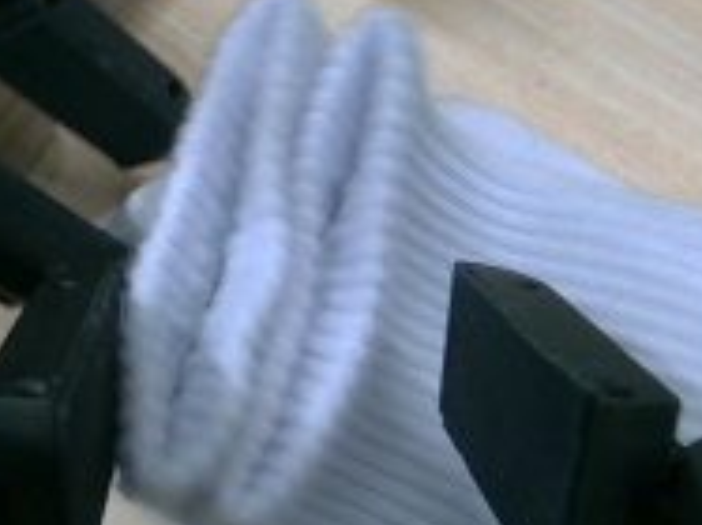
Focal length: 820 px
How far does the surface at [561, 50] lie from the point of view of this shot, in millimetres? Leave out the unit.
163
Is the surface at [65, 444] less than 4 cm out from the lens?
No.
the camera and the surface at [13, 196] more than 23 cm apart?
No.
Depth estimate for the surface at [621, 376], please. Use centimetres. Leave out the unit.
7.6
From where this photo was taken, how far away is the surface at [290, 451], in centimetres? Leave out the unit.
9.7
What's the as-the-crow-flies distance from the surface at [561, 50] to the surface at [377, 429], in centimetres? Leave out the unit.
8.6
